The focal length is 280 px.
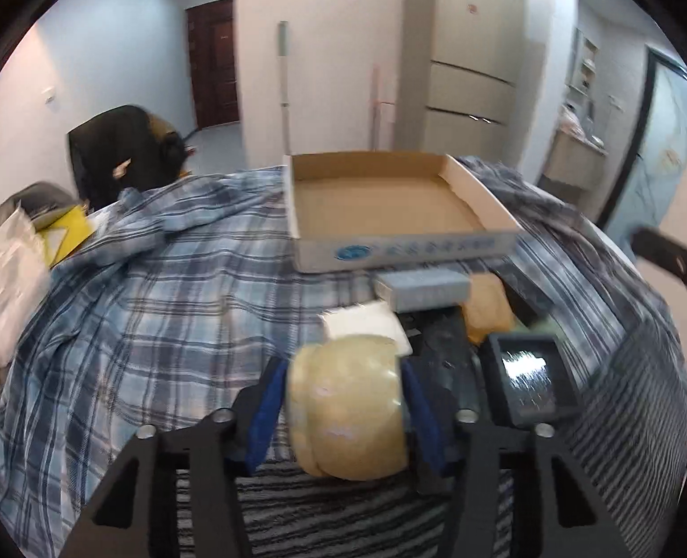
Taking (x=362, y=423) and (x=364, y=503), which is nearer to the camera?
(x=362, y=423)

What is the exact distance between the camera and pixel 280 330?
206 mm

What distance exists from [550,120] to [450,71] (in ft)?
2.807

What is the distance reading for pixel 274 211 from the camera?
0.325 m

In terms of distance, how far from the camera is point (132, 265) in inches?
9.74

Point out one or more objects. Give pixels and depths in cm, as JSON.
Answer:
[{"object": "grey-blue box", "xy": [423, 288], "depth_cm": 19.4}, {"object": "yellowish tape roll", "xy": [348, 406], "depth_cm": 8.9}, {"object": "black framed case", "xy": [528, 379], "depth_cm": 14.3}, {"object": "open cardboard tray", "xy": [406, 254], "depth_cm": 24.9}, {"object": "white block", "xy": [366, 321], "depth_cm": 18.9}, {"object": "amber case", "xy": [487, 312], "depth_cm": 19.4}]

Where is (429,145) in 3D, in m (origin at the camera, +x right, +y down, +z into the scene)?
(0.433, -0.683, 1.233)

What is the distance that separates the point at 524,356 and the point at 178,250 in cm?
34.6

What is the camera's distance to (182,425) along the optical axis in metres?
0.143

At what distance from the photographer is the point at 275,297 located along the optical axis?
22.9 cm

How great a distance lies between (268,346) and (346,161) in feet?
0.914

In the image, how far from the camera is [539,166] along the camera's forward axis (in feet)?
4.642

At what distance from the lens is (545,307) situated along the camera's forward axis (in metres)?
0.194

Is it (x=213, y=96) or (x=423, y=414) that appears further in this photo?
(x=213, y=96)

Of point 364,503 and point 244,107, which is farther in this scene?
point 244,107

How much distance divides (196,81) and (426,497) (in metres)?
4.675

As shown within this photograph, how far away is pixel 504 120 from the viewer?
1.123 m

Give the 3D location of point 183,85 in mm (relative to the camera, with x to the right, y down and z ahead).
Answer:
(-2270, -2805, 2684)
